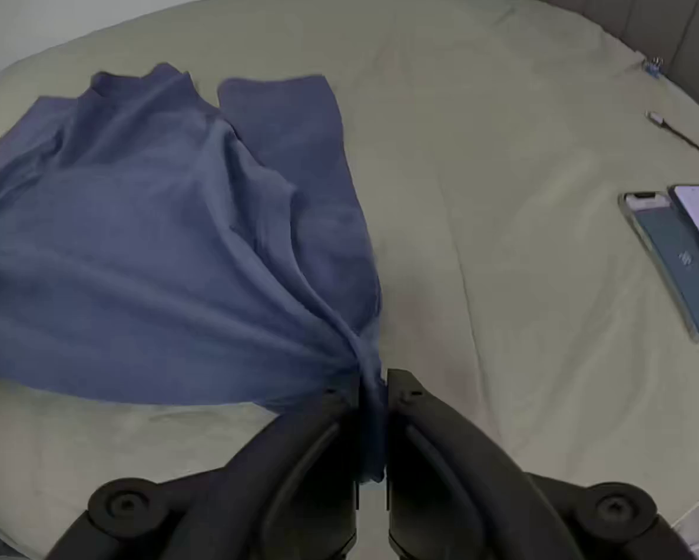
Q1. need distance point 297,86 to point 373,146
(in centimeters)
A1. 11.5 cm.

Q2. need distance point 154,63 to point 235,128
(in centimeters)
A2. 29.4 cm.

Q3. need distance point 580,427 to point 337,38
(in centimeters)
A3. 49.5 cm.

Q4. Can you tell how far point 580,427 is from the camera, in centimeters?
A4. 13.9 cm.

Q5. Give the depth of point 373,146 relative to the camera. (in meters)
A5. 0.247 m.

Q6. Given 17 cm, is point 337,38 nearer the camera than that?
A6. Nope.

